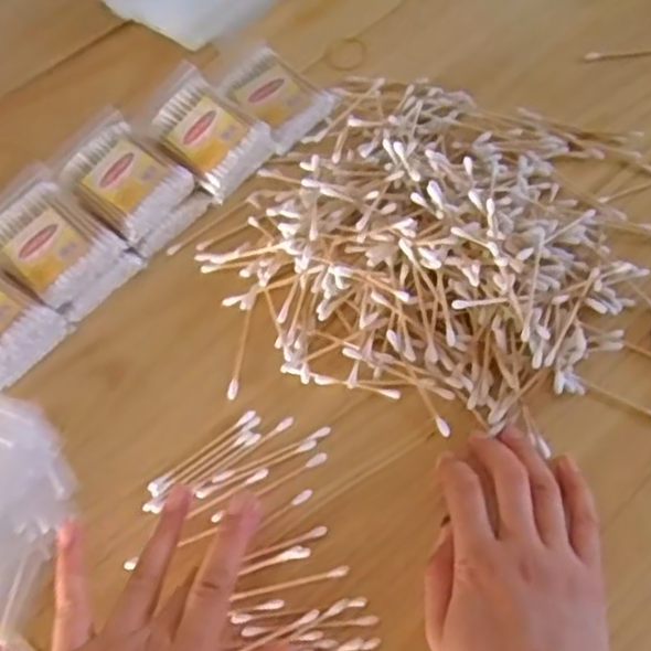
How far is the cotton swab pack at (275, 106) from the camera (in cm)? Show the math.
Opposite edges: (239, 59), (311, 130)
Real size ≈ 7.0 cm
Size in pixels = sqrt((311 - 239)^2 + (130 - 59)^2) = 101 px
Focal length ≈ 800 px
Depth = focal length * real size / size in pixels = 800 * 7.0 / 101 = 55.4 cm
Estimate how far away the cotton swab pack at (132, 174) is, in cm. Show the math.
Opposite edges: (77, 134), (184, 230)
Real size ≈ 9.4 cm
Size in pixels = sqrt((184 - 77)^2 + (230 - 134)^2) = 144 px
Depth = focal length * real size / size in pixels = 800 * 9.4 / 144 = 52.2 cm
